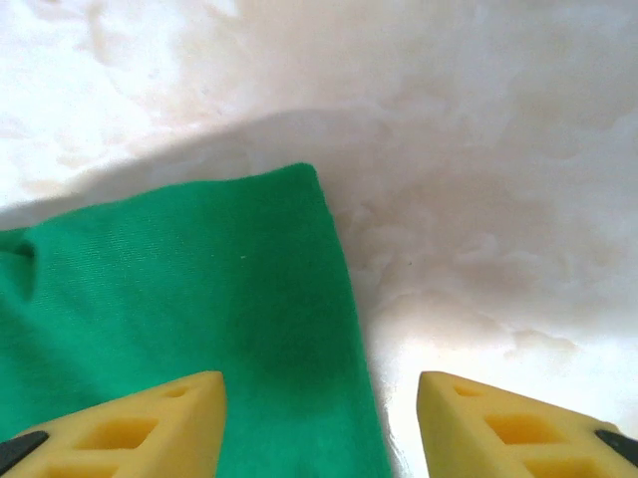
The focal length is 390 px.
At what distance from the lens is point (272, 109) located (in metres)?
0.131

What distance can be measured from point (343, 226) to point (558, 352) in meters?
0.078

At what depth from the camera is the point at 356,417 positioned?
13.0 cm

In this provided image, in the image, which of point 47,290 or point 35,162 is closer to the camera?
point 47,290

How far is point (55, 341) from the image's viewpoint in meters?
0.126

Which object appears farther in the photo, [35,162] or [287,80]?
[35,162]

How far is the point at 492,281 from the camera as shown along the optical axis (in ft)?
0.405

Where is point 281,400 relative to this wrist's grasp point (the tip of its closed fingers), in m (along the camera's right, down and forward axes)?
(-0.013, 0.018, 0.038)

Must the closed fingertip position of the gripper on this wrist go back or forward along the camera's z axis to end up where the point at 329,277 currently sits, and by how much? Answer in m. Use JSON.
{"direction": "forward", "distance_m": 0.031}

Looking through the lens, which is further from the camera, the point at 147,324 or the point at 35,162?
the point at 35,162

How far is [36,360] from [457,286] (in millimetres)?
139

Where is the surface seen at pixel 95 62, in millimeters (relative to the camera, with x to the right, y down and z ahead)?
(-82, -66, 142)

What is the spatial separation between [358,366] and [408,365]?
1.7cm

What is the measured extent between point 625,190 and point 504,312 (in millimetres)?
50

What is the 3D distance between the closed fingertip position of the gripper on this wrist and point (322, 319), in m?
0.035

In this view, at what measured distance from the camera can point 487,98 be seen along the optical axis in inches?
4.68

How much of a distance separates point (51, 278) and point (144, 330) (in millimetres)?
33

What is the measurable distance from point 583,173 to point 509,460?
9.4 centimetres

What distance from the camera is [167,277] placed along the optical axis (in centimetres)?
12.4

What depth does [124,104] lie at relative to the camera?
0.464ft

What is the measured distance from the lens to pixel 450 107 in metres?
0.121

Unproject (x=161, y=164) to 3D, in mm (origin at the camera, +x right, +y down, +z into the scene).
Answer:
(-57, -28, 141)

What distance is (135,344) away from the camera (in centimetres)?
12.7

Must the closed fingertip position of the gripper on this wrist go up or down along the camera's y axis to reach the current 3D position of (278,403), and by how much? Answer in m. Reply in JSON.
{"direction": "down", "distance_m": 0.019}

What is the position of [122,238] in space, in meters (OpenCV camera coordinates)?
(-0.061, -0.001, 0.121)
